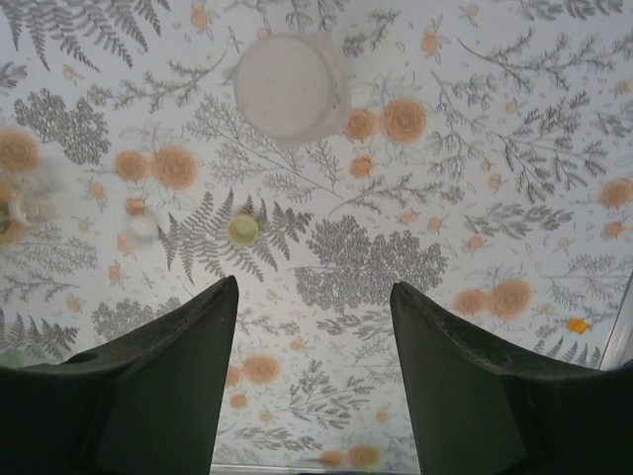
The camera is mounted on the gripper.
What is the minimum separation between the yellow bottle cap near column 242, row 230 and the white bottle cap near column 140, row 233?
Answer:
69 millimetres.
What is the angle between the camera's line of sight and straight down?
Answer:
20°.
